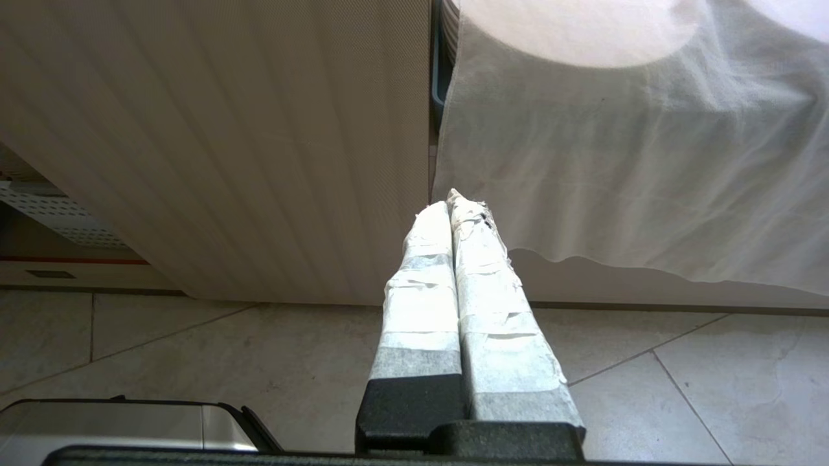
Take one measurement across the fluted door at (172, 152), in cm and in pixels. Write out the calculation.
Real size ≈ 40.4 cm
Opposite edges: (15, 152), (427, 152)
Apparent size = 427 - 15 = 412 px
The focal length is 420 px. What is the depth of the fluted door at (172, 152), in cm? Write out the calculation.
Distance from the camera = focal length · real size / apparent size = 420 · 40.4 / 412 = 41.2 cm
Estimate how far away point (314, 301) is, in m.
0.705
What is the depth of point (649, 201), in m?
0.430
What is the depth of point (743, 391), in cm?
66.4
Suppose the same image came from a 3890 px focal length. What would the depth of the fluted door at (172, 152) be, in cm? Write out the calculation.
Distance from the camera = focal length · real size / apparent size = 3890 · 40.4 / 412 = 381.4 cm
